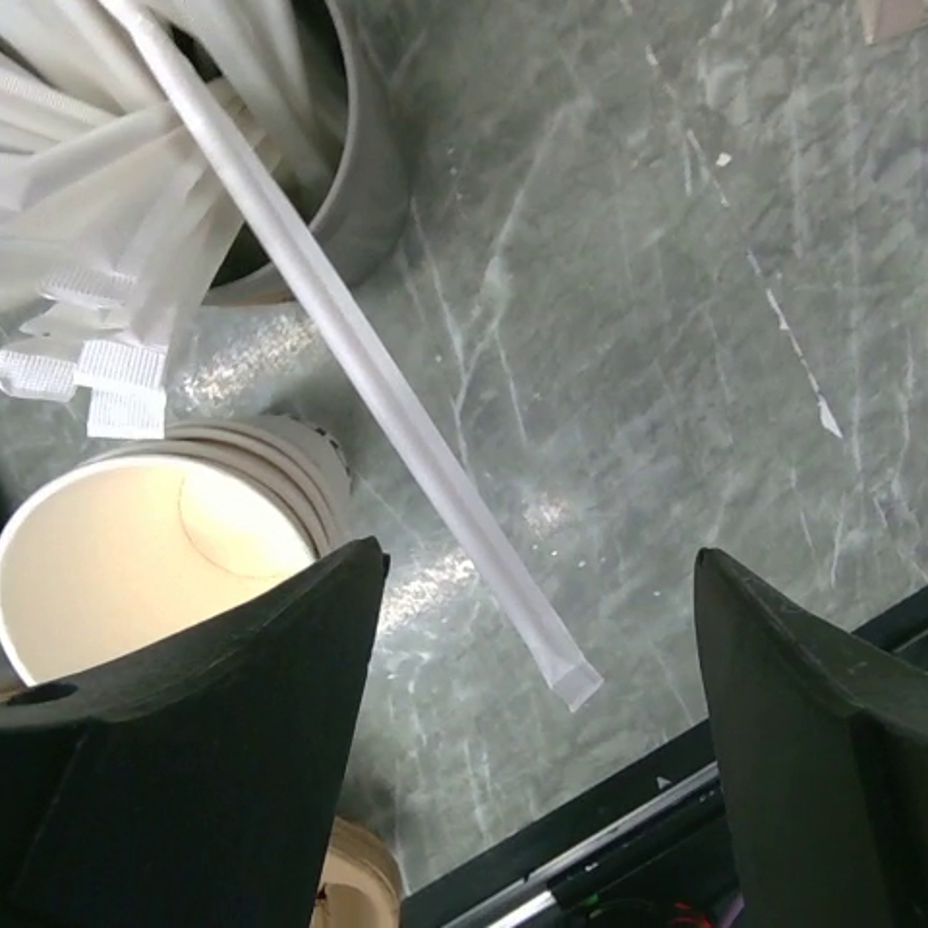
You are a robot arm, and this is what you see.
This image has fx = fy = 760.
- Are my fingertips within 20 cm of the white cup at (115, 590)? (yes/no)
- yes
